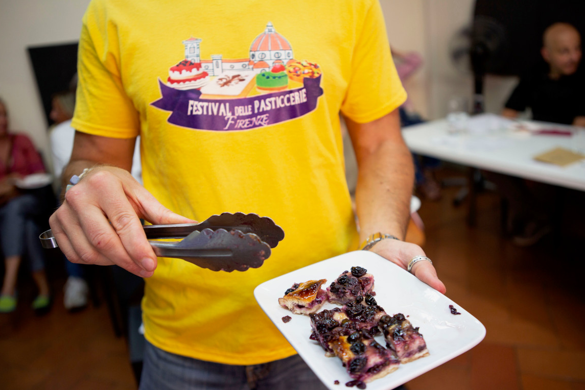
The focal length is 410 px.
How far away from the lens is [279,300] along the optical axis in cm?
76

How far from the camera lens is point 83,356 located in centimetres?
250

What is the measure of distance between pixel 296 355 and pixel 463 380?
1.39m

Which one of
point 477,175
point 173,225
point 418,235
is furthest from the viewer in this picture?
point 477,175

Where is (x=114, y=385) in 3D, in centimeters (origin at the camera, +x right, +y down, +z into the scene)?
(-98, 105, 226)

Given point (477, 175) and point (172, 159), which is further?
point (477, 175)

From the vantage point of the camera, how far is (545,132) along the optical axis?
9.47 ft

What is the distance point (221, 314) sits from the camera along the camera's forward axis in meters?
0.92

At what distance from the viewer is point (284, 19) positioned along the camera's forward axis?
829 mm

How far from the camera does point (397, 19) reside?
9.60 feet

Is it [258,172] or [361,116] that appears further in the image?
[361,116]

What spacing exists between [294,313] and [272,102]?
40 centimetres

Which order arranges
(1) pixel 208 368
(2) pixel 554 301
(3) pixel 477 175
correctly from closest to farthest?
1. (1) pixel 208 368
2. (2) pixel 554 301
3. (3) pixel 477 175

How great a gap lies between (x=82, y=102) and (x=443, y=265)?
267 cm

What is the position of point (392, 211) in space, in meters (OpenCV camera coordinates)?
(0.24, 0.04, 0.98)

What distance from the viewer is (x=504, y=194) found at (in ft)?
10.4

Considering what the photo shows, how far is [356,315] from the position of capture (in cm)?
79

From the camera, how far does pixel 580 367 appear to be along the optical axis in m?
2.01

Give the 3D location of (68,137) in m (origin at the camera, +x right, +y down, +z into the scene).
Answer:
(-0.99, -0.25, 1.82)

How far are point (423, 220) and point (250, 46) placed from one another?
323 cm

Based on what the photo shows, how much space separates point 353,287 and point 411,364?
0.19 m

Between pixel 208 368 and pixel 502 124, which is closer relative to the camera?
pixel 208 368

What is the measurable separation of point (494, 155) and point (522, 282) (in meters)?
0.87
